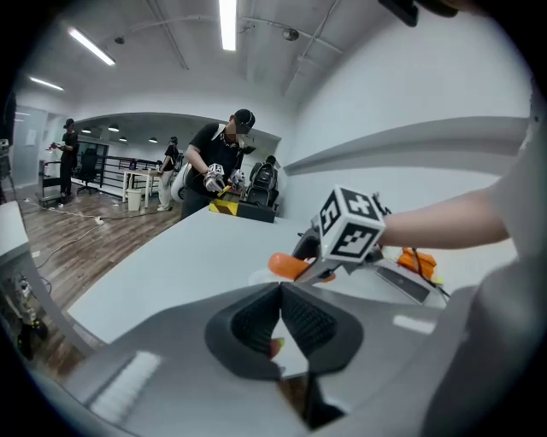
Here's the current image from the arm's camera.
farther from viewpoint the sausage seen at (x=286, y=265) vs the point at (x=232, y=139):
The point at (x=232, y=139)
closer to camera (the point at (x=364, y=178) vs the point at (x=292, y=116)):
The point at (x=364, y=178)
distance camera to the point at (x=301, y=162):
1.756 metres
the point at (x=182, y=294) depth estimate:
0.176 metres
viewer distance to the point at (x=308, y=149):
1.440 metres
range to the point at (x=375, y=188):
0.698 metres
